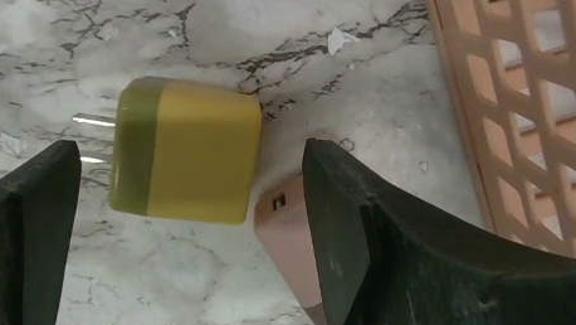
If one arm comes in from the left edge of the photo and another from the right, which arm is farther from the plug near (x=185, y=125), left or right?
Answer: Right
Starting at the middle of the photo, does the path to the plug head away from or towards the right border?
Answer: Away from
